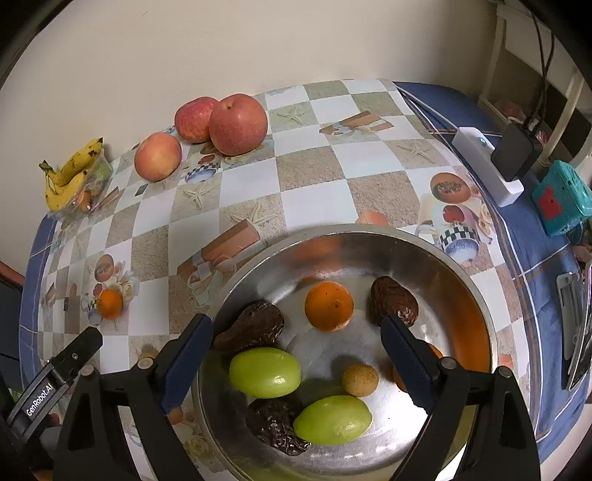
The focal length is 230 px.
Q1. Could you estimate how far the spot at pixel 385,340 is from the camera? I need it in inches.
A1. 4.0 inches.

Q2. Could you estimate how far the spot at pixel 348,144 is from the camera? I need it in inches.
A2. 9.4 inches.

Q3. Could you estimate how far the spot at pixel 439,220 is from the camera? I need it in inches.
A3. 7.3 inches.

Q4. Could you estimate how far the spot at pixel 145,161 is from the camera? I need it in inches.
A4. 9.2 inches.

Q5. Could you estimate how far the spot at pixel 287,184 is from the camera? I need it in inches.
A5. 8.7 inches.

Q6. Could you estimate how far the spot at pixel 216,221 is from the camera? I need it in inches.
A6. 8.6 inches.

